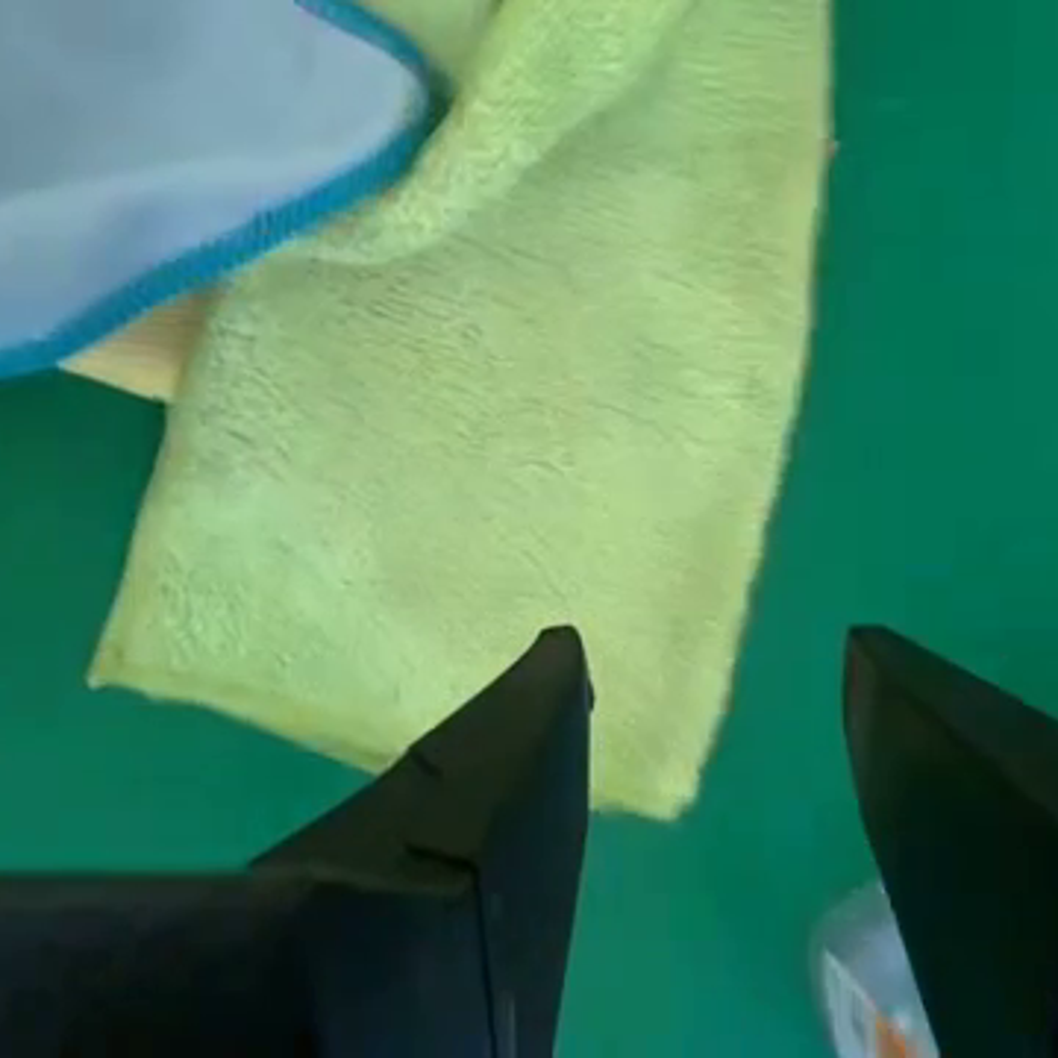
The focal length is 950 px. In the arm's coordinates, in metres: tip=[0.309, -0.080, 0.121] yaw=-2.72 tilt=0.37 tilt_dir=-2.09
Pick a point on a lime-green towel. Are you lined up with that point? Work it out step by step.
Lime-green towel: at (477, 454)
Spot straight below the gripper: (513, 540)
Offset right in the picture: about -0.008 m
Offset up in the picture: about 0.020 m
Picture right, in the arm's axes = (cos(yaw), sin(yaw)) = (cos(-2.72), sin(-2.72)) = (-0.912, -0.409)
Picture up, in the arm's axes = (-sin(yaw), cos(yaw)) = (0.409, -0.912)
Move = offset right * picture right + offset up * picture up = -0.008 * (-0.912, -0.409) + 0.020 * (0.409, -0.912) = (0.015, -0.015) m
New position = tip + move = (0.309, -0.080) + (0.015, -0.015) = (0.324, -0.095) m
Distance to move = sqrt(0.015^2 + (-0.015)^2) = 0.021 m
Lined up (within 0.02 m)? 0.021 >= 0.02, so no
